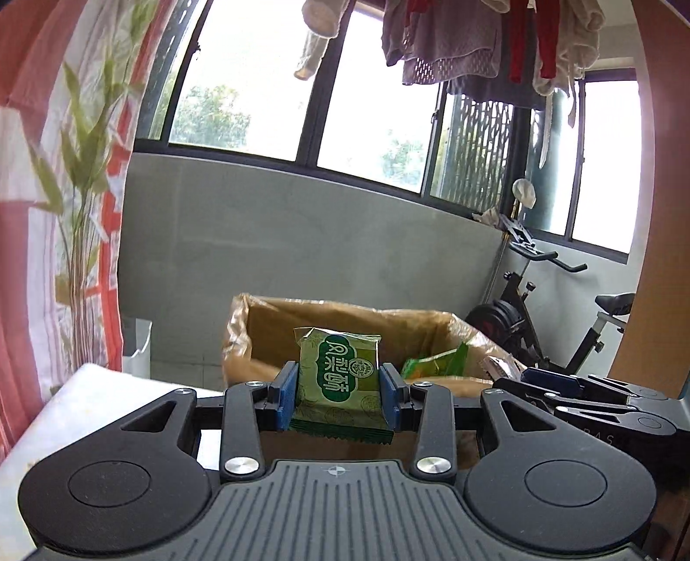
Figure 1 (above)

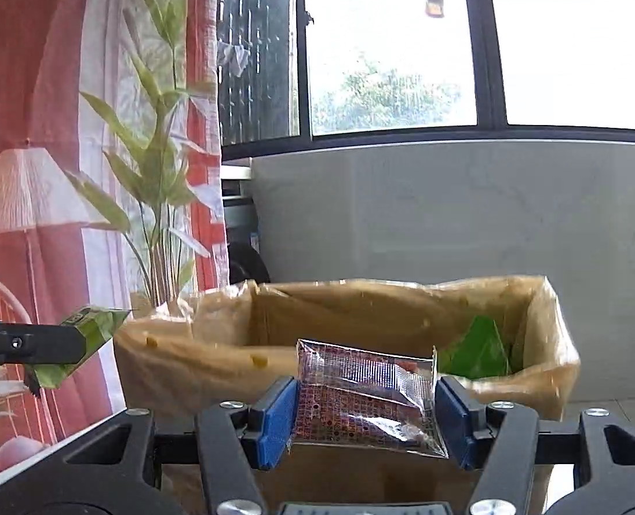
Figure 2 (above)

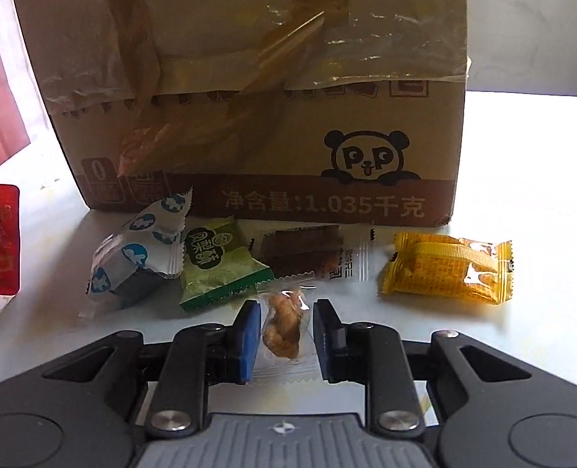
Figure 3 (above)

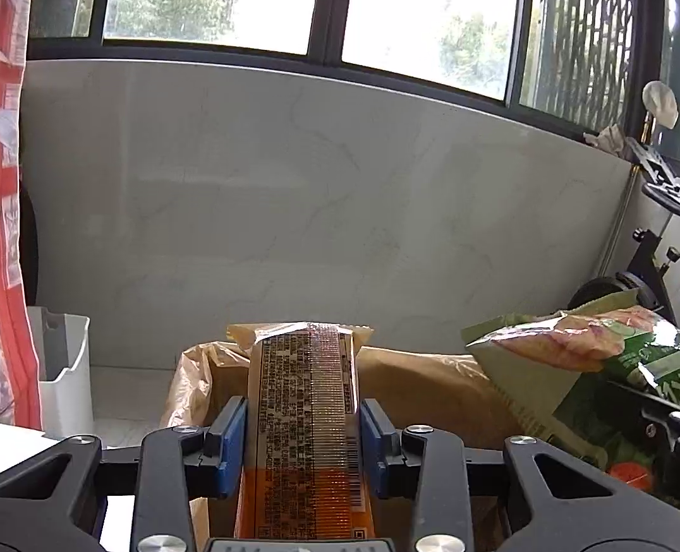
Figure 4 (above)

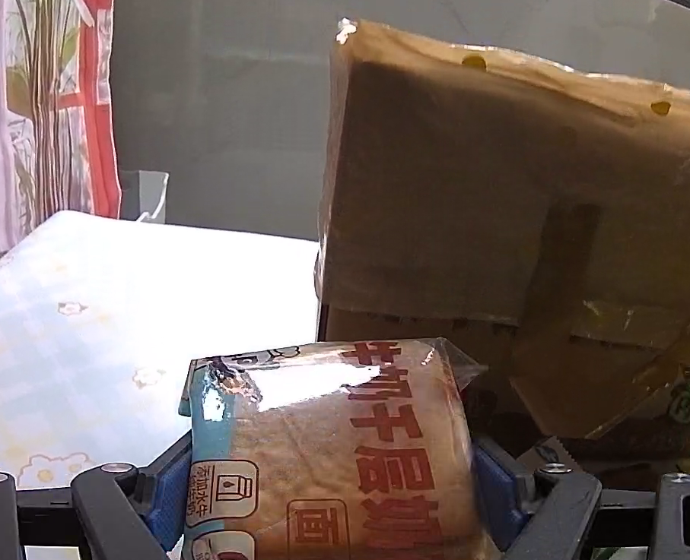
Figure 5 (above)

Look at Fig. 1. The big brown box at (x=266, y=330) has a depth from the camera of 40cm.
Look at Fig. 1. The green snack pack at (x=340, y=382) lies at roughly 14cm from the camera.
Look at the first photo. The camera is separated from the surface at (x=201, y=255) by 141cm.
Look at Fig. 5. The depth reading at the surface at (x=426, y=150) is 24cm.
